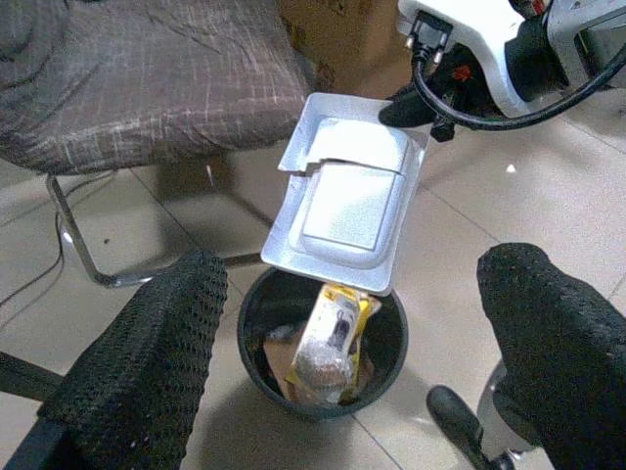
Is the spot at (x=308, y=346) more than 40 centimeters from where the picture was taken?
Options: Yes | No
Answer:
Yes
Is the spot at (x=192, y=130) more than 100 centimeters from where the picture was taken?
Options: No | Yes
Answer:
No
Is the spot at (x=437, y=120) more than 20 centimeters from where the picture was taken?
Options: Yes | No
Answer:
Yes
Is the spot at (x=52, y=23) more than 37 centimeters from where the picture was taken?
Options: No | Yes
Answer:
Yes
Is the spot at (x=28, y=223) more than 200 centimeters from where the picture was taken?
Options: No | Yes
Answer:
No
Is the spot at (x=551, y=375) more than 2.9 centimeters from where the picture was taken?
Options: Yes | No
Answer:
Yes
